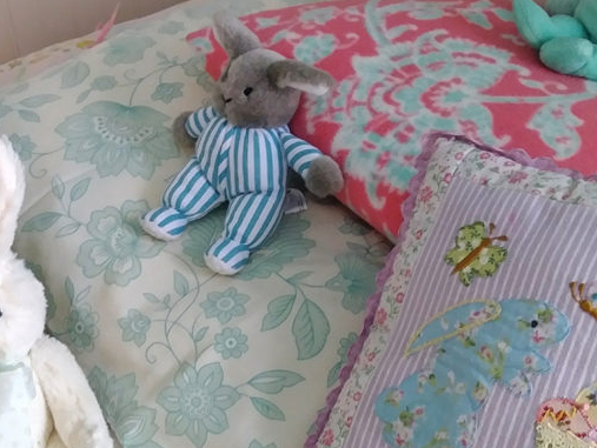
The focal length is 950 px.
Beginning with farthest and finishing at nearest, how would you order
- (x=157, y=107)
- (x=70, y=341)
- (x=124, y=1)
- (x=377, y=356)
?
(x=124, y=1) → (x=157, y=107) → (x=70, y=341) → (x=377, y=356)

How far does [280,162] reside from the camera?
1.11 metres

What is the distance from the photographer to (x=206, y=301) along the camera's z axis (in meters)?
1.04

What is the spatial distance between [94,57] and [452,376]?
2.49 ft

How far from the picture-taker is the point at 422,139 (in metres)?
1.04

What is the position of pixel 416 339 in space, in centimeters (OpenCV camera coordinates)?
(11, 11, 87)

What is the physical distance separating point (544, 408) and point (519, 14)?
55cm

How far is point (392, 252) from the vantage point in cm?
97

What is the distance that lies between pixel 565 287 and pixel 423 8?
0.54 meters

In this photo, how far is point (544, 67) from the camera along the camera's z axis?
112 centimetres

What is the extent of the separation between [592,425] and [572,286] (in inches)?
4.7

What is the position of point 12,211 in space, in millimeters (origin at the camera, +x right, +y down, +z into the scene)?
(-269, -12, 894)

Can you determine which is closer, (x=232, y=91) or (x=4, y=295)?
(x=4, y=295)

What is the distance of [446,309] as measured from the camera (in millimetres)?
867

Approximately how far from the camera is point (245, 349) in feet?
3.27

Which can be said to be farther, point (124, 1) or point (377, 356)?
point (124, 1)

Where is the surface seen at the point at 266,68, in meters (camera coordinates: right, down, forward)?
(-0.04, -0.18, 1.11)

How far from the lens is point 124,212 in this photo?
1.12 m

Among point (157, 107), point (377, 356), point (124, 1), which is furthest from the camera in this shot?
point (124, 1)

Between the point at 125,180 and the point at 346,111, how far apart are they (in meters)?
0.28

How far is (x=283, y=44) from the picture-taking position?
1.21 m

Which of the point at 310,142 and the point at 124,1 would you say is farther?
the point at 124,1

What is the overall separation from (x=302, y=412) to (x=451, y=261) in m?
0.21
